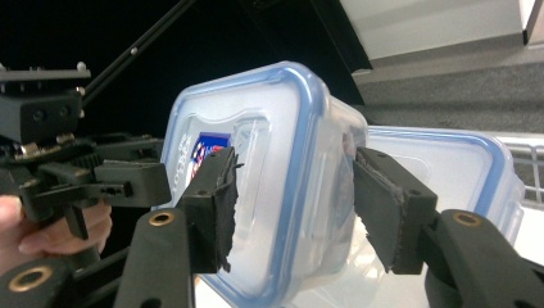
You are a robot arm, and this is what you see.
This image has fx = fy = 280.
The small box near column 289, row 168 is at a depth of 9.4 cm.
The camera's distance to point column 71, row 218 is greater than its distance to the blue-rimmed lid near column 450, row 159 by 7.3 cm.
From the small box near column 289, row 168 to the blue-rimmed lid near column 450, row 159 it is 5.9 cm.
